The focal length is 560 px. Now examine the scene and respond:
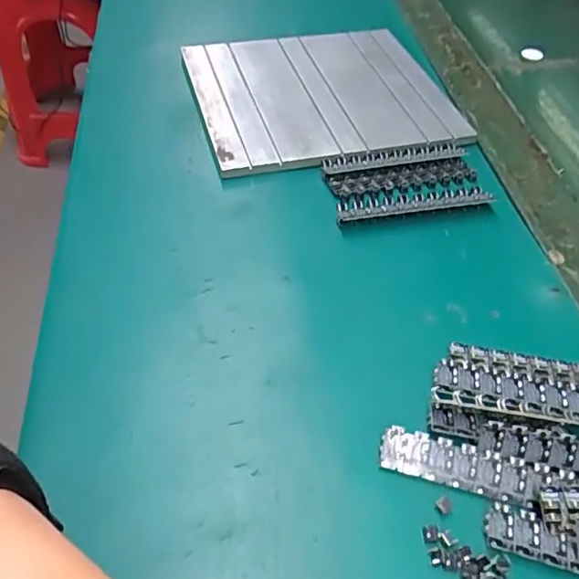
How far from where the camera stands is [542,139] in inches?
17.63

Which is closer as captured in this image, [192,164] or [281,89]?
[192,164]

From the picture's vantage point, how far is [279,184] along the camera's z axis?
0.40 m

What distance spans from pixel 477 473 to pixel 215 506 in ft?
0.39

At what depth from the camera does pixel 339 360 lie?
0.993ft

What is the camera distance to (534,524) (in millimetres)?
244

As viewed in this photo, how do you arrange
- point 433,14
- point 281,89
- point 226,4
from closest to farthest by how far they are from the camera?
1. point 281,89
2. point 433,14
3. point 226,4

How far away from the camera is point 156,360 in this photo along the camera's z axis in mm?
295

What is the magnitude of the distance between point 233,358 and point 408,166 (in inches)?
7.91

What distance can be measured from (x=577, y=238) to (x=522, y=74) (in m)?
0.23

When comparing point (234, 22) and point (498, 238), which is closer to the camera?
point (498, 238)

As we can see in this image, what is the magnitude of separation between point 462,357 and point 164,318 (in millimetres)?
163

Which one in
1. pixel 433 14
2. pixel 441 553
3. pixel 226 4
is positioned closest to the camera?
pixel 441 553

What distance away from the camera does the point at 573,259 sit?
0.36 meters

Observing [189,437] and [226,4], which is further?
[226,4]

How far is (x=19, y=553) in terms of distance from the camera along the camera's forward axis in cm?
17.0

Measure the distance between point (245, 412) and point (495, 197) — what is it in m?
0.24

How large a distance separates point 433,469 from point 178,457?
118mm

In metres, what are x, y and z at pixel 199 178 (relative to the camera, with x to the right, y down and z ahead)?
(-0.063, -0.078, 0.396)

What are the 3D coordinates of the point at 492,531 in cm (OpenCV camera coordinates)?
(8.7, 10.4, 24.2)

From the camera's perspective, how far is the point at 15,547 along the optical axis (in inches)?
6.75

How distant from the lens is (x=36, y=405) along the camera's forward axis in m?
0.27

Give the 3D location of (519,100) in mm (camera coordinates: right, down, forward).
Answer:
(198, -163, 487)
